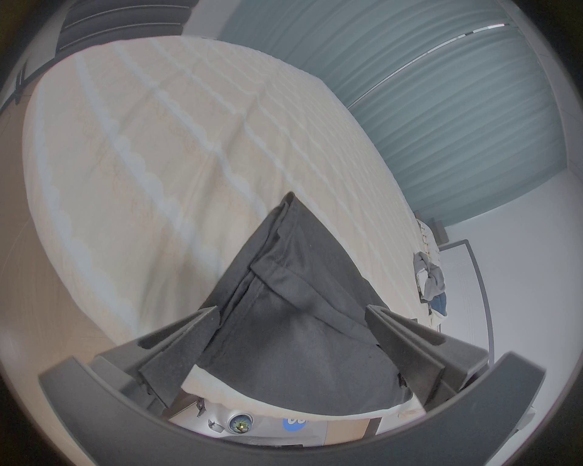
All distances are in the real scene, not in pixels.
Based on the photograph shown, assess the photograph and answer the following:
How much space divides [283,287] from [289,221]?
0.071m

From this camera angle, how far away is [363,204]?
368mm

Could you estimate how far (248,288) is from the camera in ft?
0.416

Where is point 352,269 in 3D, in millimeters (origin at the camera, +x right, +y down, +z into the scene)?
(89, 52, 216)

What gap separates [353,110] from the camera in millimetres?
1167

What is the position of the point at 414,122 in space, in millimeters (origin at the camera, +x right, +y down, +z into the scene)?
(1112, -998, 997)

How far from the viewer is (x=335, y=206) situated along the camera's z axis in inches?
10.67

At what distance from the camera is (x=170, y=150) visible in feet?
0.378

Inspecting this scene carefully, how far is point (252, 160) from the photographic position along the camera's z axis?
0.180 metres

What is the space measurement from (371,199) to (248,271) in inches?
16.51

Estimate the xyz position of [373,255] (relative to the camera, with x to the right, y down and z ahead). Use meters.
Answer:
(0.178, 0.048, 0.315)

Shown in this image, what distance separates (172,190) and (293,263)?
0.131 metres

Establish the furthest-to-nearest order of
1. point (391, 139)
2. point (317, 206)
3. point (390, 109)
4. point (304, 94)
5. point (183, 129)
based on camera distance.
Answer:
point (391, 139) → point (390, 109) → point (304, 94) → point (317, 206) → point (183, 129)

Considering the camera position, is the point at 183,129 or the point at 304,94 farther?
the point at 304,94

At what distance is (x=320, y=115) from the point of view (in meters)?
0.423

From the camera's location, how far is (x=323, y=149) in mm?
324

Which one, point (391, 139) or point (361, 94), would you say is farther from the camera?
point (391, 139)

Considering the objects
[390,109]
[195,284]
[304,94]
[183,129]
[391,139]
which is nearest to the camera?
[195,284]

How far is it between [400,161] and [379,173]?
3.347 feet

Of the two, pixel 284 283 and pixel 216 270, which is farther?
pixel 284 283

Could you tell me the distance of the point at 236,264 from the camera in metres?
0.128

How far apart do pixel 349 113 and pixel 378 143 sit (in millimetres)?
603

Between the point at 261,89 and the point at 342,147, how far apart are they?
279 mm
